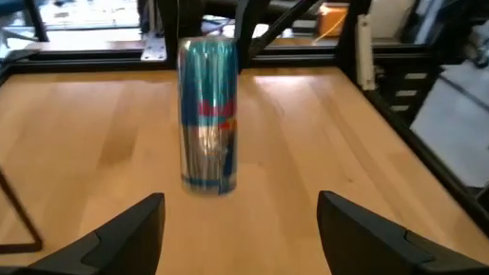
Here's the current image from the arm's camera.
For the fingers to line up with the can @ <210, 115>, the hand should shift 7mm left.
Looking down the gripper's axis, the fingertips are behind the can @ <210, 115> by 142mm.
